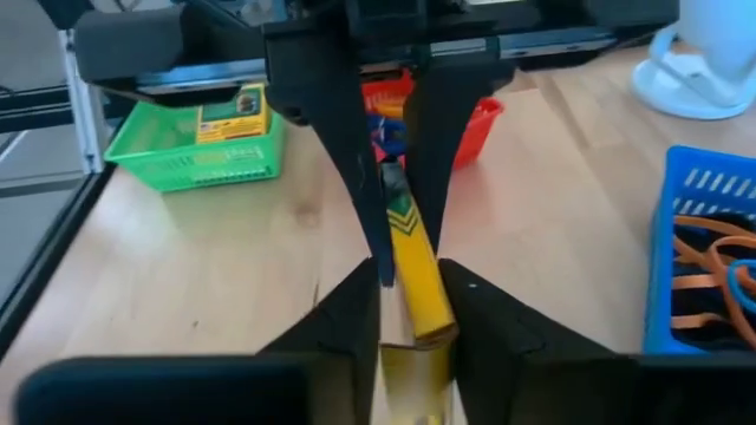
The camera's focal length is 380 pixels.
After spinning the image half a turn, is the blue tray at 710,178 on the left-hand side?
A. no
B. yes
B.
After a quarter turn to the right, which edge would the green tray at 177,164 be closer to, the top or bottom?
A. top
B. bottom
A.
